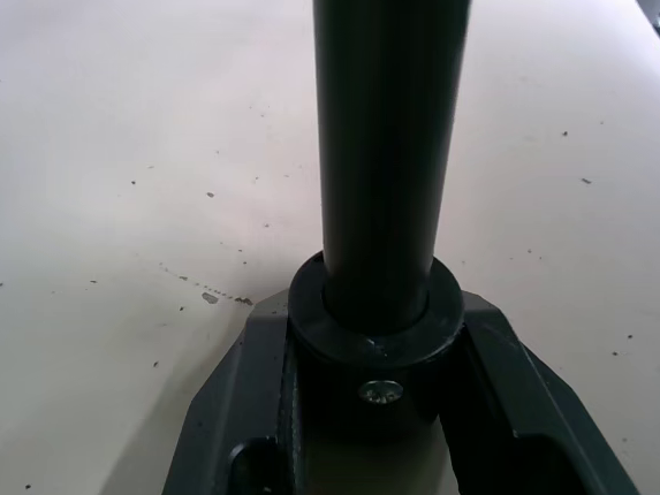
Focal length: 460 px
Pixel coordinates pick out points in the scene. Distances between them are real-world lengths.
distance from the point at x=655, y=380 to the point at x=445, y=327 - 0.07 meters
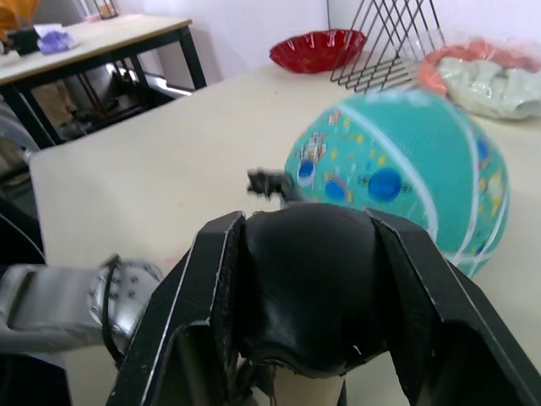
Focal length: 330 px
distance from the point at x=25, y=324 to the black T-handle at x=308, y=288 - 0.25 meters
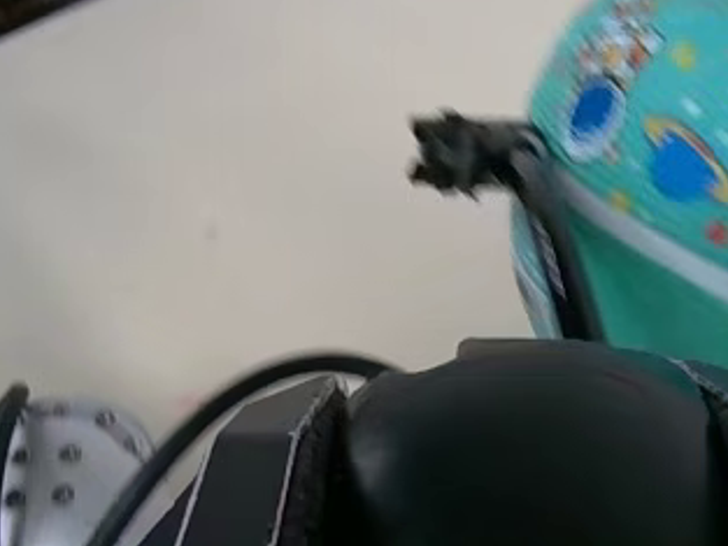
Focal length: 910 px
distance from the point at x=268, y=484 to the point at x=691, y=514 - 0.03 meters
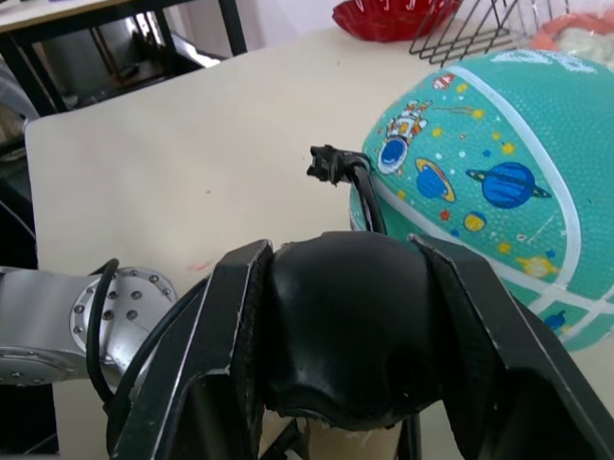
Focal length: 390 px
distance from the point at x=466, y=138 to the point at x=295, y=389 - 0.15 meters
